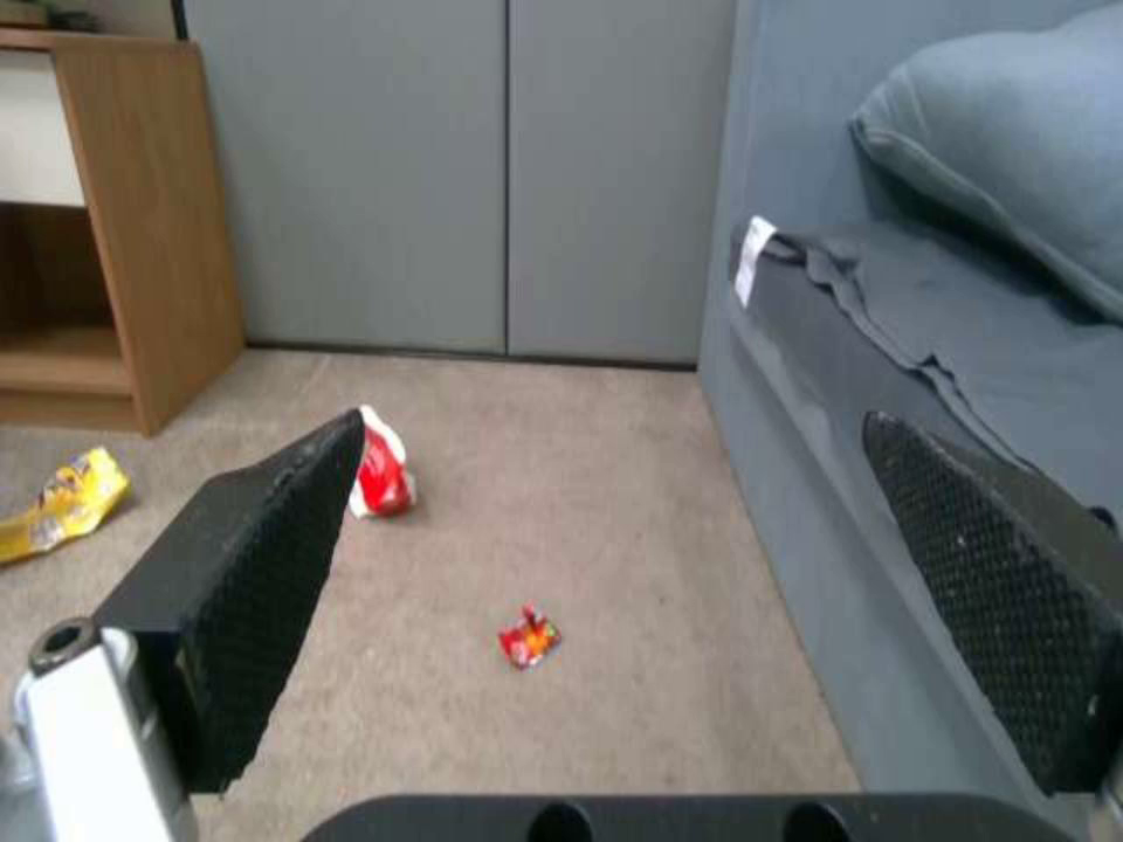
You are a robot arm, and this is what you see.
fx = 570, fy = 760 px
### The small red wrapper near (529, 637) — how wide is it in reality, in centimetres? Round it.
6 centimetres

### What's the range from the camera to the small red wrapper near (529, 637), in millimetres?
648 millimetres

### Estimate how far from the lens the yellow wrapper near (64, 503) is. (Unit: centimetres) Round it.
75 centimetres

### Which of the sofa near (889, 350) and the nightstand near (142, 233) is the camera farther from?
the nightstand

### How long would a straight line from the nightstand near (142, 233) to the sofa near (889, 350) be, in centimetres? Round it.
104 centimetres

